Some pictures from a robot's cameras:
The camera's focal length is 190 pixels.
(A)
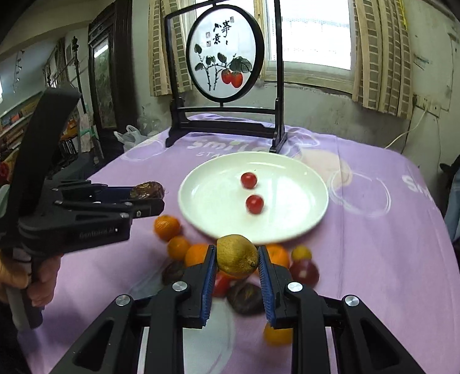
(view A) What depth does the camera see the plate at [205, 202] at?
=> 336 mm
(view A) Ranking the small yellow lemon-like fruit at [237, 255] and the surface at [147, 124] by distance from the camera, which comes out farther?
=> the surface at [147, 124]
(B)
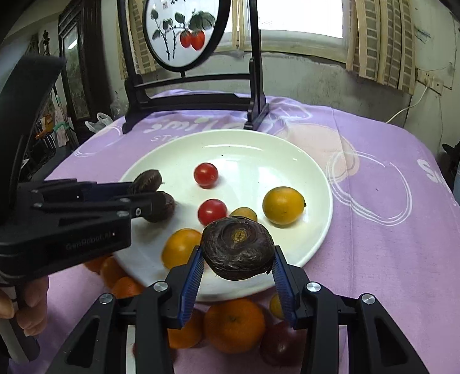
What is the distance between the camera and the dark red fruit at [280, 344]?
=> 89 mm
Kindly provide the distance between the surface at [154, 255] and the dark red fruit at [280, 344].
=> 141 mm
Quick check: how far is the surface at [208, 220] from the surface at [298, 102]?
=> 408 mm
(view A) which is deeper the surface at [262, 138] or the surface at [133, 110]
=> the surface at [133, 110]
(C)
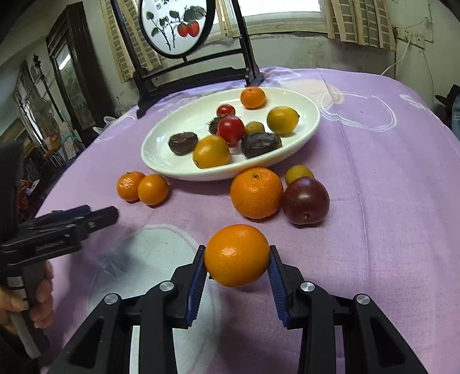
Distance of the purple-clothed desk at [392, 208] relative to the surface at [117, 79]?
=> 1778 mm
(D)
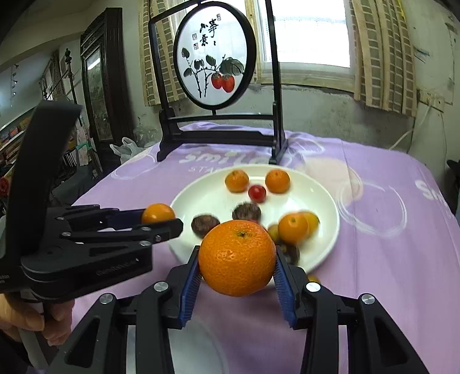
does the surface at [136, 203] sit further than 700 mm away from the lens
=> no
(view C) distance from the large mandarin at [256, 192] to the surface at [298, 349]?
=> 120 mm
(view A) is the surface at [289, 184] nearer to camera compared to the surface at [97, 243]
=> no
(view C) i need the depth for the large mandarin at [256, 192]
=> 149 mm
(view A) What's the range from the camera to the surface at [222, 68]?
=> 449 mm
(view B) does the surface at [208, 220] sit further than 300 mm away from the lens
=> no
